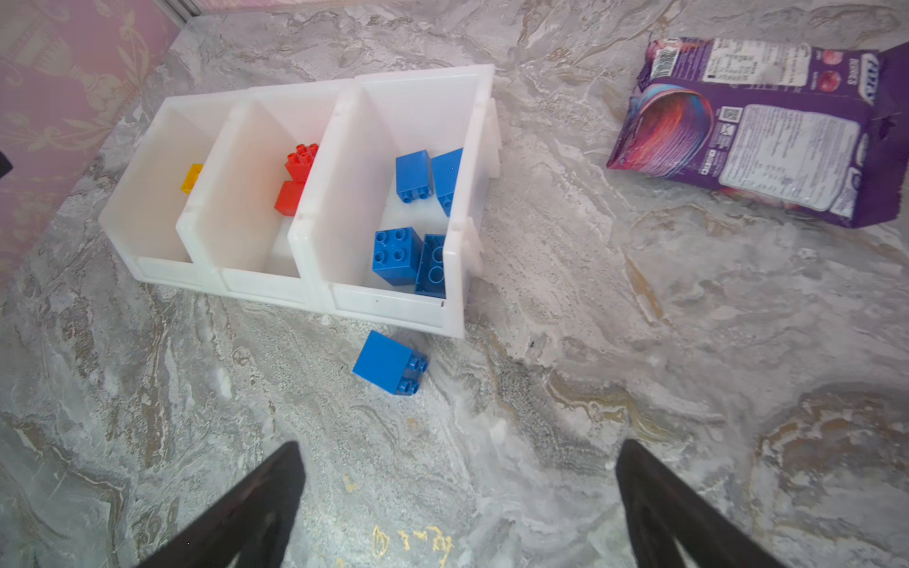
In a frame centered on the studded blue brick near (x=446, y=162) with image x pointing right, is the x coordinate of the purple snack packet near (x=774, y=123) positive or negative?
positive
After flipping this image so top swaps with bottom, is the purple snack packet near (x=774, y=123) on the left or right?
right
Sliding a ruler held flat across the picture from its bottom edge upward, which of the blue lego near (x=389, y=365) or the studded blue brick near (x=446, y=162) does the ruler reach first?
the blue lego
